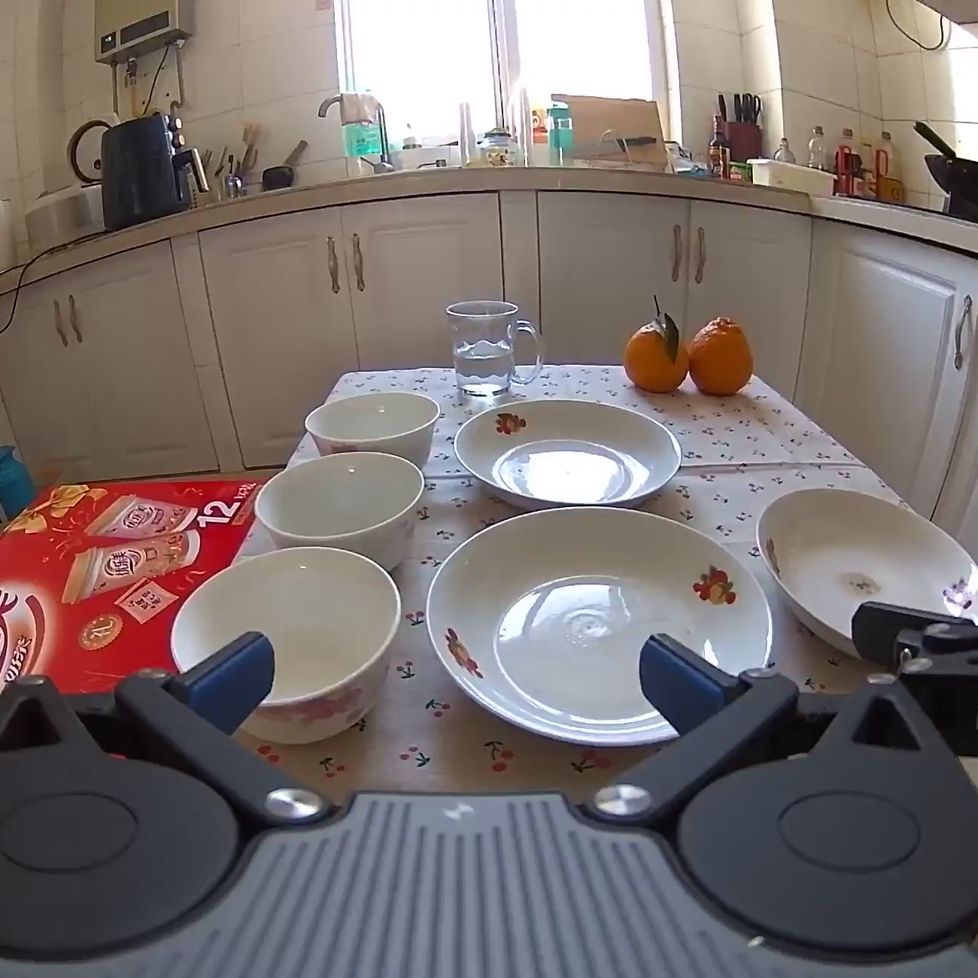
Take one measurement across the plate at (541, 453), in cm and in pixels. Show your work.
Physical size ≈ 18.0 cm
Opposite edges: (458, 456), (679, 450)
Apparent size = sqrt((679 - 458)^2 + (456 - 450)^2) = 221 px
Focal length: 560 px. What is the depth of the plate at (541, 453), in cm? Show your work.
Distance from the camera = focal length * physical size / apparent size = 560 * 18.0 / 221 = 45.6 cm
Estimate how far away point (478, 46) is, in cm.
140.0
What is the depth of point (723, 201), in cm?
113.1
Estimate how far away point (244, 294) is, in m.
1.272
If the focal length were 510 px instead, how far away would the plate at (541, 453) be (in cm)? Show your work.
Distance from the camera = focal length * physical size / apparent size = 510 * 18.0 / 221 = 41.5 cm
